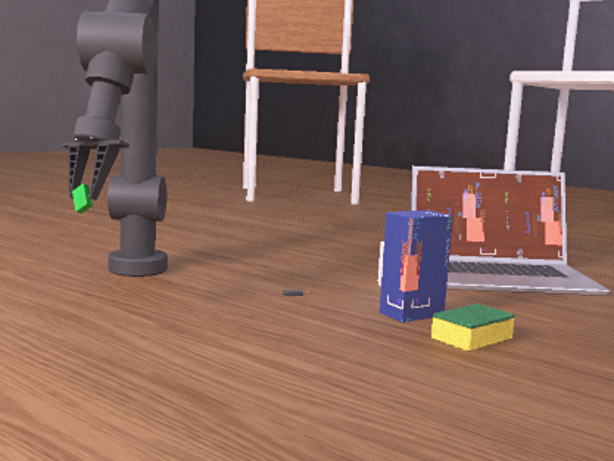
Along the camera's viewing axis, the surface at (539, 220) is 1.67 m out.
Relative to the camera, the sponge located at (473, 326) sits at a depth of 1.04 m.
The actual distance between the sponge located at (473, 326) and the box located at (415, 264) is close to 0.16 m.
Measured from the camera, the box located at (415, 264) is 1.16 m away.
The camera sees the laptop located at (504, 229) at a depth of 1.66 m.
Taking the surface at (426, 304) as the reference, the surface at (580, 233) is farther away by 0.99 m.
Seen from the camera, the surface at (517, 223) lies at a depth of 1.66 m.
